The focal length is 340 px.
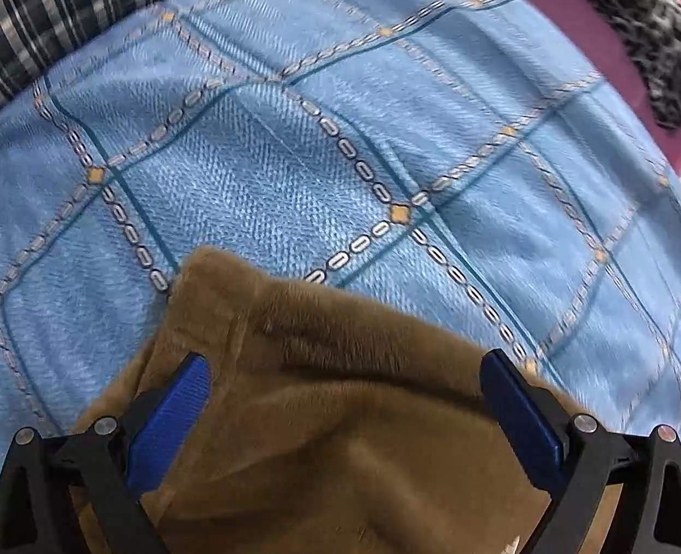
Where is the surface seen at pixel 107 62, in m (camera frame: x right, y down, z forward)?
(-0.162, -0.144, 0.152)

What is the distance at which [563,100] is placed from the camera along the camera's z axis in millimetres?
202

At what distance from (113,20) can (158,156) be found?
0.18m

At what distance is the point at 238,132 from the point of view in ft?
0.52

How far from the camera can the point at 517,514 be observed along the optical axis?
144 mm

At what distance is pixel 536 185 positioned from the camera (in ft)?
0.63

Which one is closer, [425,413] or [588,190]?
[425,413]

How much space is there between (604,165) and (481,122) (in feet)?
0.42

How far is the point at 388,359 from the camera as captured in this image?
141mm

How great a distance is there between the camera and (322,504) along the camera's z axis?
132 millimetres

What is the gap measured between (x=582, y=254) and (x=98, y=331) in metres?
0.30

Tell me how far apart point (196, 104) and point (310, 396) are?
0.525 feet

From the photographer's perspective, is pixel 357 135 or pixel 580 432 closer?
pixel 580 432

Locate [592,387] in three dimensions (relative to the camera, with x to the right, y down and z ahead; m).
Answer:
(0.173, 0.079, 0.175)

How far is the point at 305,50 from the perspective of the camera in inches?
7.15

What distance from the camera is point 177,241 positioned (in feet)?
0.48
